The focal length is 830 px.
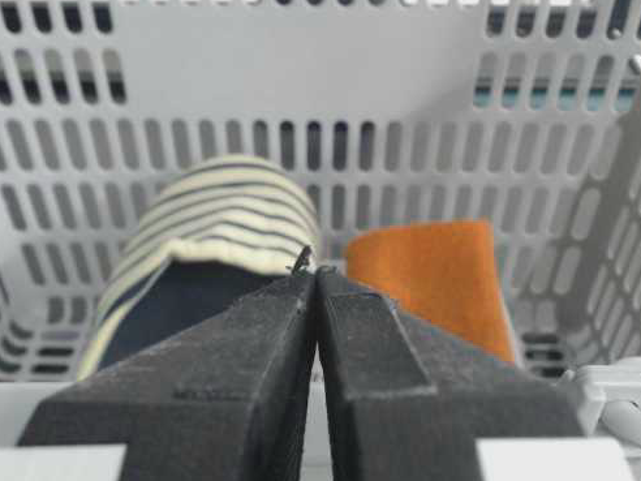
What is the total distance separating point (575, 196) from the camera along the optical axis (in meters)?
0.544

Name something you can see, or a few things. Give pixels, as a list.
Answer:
- cloth (433, 276)
- slipper (219, 223)

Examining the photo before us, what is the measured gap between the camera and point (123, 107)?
0.486 meters

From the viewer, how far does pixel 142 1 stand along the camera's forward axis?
0.444 m

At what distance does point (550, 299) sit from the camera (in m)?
0.579

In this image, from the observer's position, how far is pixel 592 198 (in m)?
0.543
